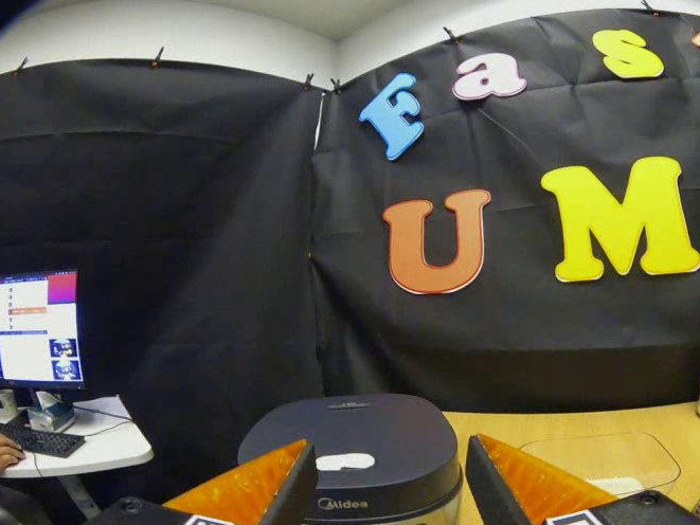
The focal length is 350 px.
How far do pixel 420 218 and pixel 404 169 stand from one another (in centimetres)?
18.9

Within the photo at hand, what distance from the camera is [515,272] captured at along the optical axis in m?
0.695

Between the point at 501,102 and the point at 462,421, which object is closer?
the point at 462,421

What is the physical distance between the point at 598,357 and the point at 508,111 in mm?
706

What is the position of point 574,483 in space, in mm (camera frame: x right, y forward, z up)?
(73, 70, -82)

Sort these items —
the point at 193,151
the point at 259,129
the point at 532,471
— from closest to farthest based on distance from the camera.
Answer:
the point at 532,471 → the point at 193,151 → the point at 259,129

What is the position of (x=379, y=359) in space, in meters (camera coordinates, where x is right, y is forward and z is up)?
(0.081, 0.916, -0.311)

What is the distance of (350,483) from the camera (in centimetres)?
18.2

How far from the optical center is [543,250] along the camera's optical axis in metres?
0.655

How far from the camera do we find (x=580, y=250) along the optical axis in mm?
590

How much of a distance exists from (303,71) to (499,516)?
2.017m

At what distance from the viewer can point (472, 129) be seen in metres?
0.803

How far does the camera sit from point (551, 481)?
7.6 cm

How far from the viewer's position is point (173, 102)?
33.95 inches

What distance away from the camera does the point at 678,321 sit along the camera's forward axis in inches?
16.49

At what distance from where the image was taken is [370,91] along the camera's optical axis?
1061mm

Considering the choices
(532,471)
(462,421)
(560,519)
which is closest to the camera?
(560,519)

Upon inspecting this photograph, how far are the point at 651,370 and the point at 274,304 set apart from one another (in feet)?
3.367

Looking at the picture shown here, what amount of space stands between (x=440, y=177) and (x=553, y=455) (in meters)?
0.793

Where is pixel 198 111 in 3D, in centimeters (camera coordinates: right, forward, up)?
(-50.3, 92.0, 56.4)

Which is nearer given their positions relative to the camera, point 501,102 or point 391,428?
point 391,428

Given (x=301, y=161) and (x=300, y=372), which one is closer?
(x=300, y=372)

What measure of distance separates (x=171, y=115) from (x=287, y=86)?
47.6 centimetres
